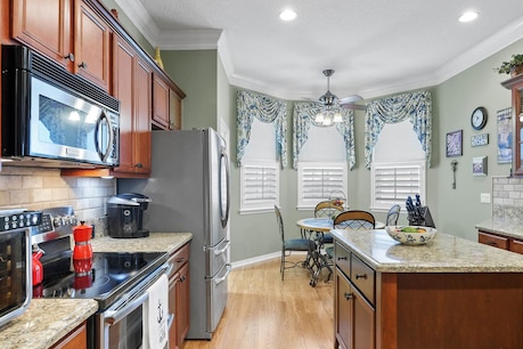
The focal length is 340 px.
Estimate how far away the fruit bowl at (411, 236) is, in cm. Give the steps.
Edges: (387, 232), (436, 232)
Actual span ≈ 29.4 cm
Span in the image = 436 - 387 = 49 px
Distance = focal length * actual span / span in the image = 340 * 29.4 / 49 = 204.0 cm
